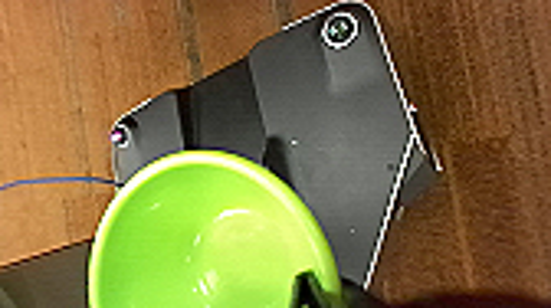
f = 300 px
depth excess of the surface at (464,172) over the surface at (293,178)	145 mm
distance from camera to the surface at (372,231)	426 mm
sensor-to-surface at (450,293) distance	659 mm
the surface at (375,172) distance from lens	427 mm
the surface at (539,253) camera depth	595 mm
